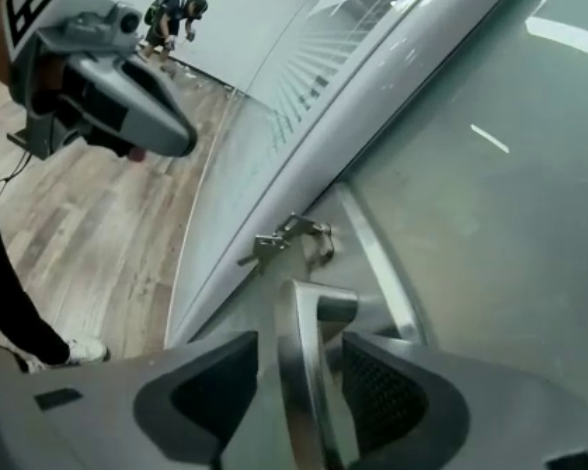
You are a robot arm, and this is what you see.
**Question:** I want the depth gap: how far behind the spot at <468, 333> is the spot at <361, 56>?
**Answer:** 68 millimetres

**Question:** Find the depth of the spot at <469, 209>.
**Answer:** 100 millimetres

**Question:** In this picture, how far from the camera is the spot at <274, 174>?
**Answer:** 234 millimetres

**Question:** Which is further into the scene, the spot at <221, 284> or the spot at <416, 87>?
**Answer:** the spot at <221, 284>

